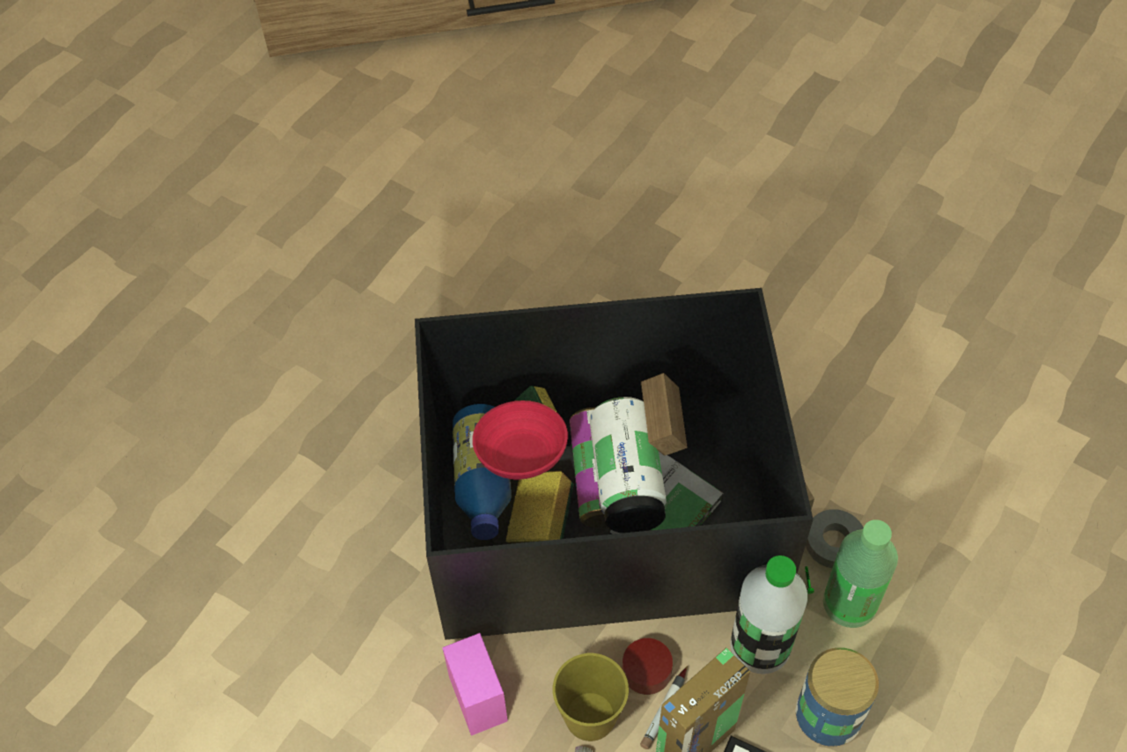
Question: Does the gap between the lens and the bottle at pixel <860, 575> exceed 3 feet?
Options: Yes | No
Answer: Yes

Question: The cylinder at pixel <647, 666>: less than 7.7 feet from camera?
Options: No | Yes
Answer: Yes

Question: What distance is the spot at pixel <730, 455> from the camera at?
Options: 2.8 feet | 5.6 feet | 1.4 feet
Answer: 5.6 feet

